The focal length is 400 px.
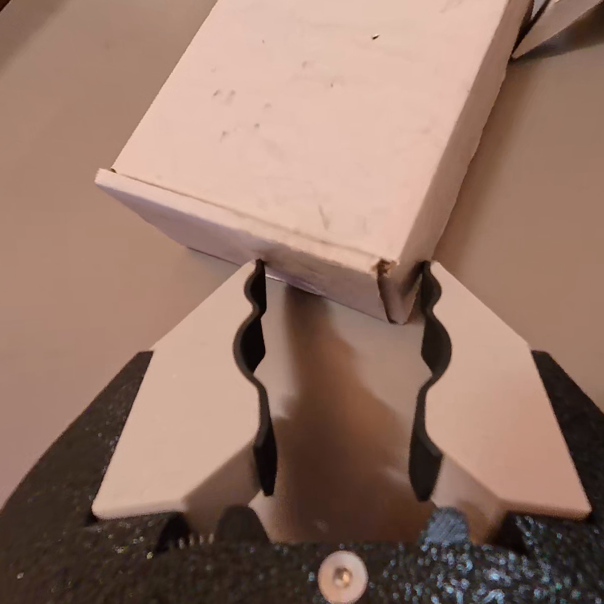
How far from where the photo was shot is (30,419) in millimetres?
185

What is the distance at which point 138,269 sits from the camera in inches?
7.72

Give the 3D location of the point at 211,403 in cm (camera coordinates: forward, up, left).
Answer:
(8.2, -2.0, 1.7)

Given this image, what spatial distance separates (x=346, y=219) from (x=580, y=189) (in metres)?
0.11

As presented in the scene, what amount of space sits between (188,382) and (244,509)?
3.3cm

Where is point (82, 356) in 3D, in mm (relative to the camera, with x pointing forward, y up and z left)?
(188, -25, 96)

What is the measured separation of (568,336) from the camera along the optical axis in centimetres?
13.5

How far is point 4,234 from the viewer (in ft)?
0.74

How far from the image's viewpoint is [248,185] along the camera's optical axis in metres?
0.13

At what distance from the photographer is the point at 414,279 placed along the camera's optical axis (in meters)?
0.13

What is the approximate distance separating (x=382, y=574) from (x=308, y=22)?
0.540 feet

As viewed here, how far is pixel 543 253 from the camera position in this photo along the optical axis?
0.480ft

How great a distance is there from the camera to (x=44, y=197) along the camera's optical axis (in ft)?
0.74

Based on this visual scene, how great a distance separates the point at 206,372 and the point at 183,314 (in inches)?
3.83

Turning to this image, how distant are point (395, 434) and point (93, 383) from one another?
5.15 inches

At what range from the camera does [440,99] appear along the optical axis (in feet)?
0.40

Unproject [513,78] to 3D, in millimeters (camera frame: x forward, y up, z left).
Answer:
(174, 103, -98)

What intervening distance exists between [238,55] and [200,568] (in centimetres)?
15.5
